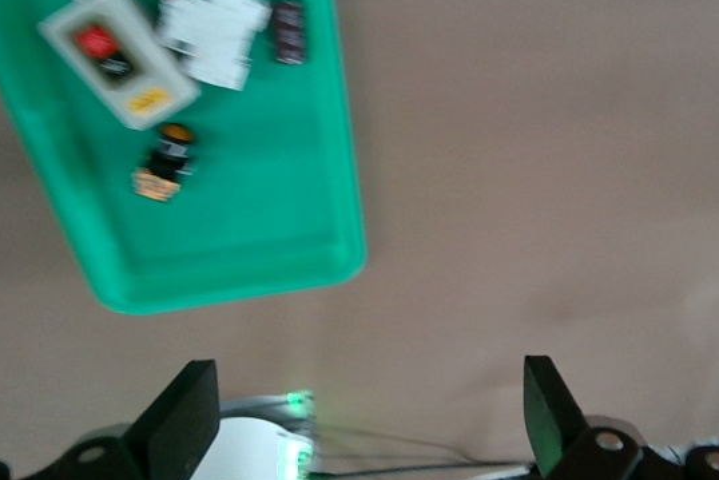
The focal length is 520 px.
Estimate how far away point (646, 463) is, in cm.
9.9
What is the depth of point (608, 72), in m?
0.52
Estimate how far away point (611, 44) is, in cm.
50.7
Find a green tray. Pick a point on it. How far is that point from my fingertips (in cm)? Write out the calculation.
Where the fingertips would meet: pixel (374, 367), depth: about 16.4 cm
Green tray: pixel (263, 222), depth: about 52.8 cm
Forward = object depth - fingertip depth = 52.8 - 16.4 = 36.4 cm
Right of the fingertips: about -13.5 cm
Down from the fingertips: about -1.0 cm
Distance = sqrt(forward^2 + right^2 + down^2) = sqrt(36.4^2 + (-13.5)^2 + (-1.0)^2) = 38.8 cm
